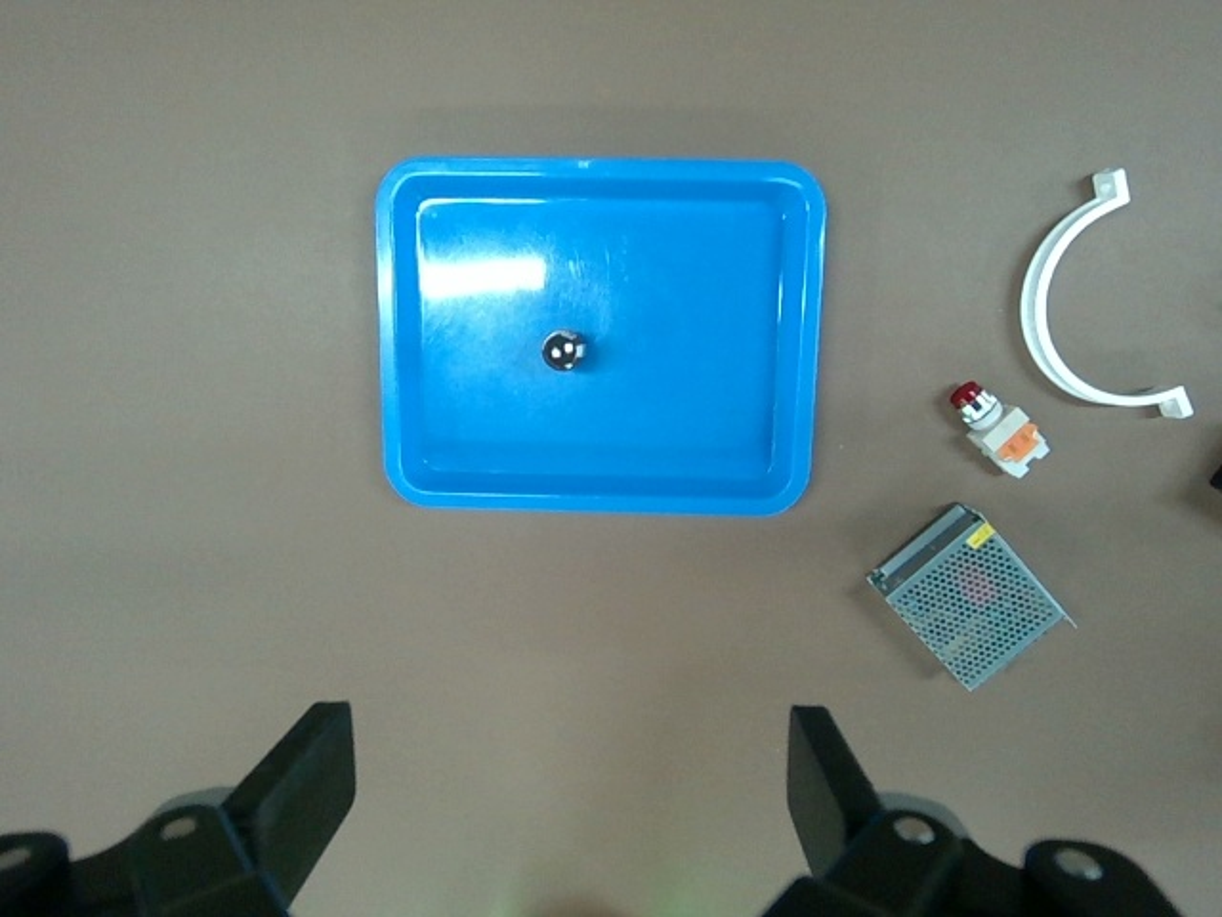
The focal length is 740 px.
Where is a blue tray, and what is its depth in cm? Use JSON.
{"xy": [405, 344], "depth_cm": 57.8}
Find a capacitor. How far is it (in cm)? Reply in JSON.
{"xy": [566, 354], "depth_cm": 54.2}
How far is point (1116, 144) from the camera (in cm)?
55.5
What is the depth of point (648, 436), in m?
0.60
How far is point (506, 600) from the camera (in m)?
0.63
